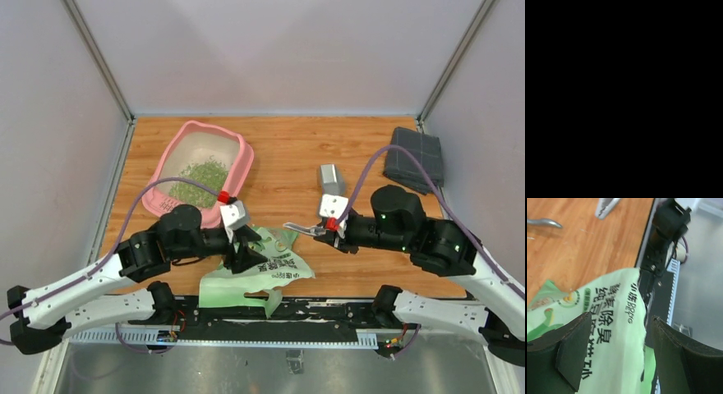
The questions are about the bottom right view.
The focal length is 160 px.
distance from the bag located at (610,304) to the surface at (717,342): 14 inches.
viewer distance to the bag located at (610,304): 9 inches.
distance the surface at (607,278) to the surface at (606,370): 6 inches.
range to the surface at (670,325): 17 inches.
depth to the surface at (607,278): 11 inches.
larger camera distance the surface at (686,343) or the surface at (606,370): The surface at (606,370).
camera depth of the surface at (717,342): 17 inches.
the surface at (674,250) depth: 19 inches.
